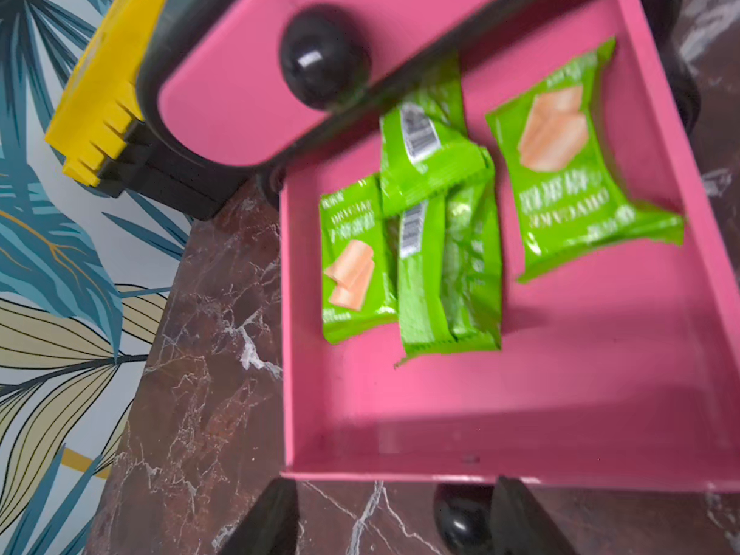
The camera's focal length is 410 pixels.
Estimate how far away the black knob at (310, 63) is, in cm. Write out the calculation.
Real size ≈ 2.7 cm
Opposite edges: (283, 77), (361, 38)
Size in the image = √((361 − 283)² + (77 − 38)²) = 87 px
Distance from the camera = focal length × real size ÷ size in the image = 410 × 2.7 ÷ 87 = 12.7 cm
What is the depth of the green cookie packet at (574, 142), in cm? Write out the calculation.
Real size ≈ 6.4 cm
Opposite edges: (557, 70), (600, 246)
Size in the image = √((600 − 557)² + (246 − 70)²) = 181 px
Distance from the camera = focal length × real size ÷ size in the image = 410 × 6.4 ÷ 181 = 14.5 cm
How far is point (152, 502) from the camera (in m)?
0.39
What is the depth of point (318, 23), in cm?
12.4
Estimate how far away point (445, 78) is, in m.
0.19
